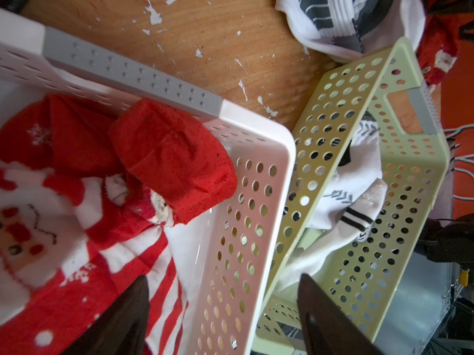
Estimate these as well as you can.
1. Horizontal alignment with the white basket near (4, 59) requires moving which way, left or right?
left
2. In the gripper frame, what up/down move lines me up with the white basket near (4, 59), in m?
up: 0.090
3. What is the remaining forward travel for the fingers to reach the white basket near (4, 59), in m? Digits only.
0.043
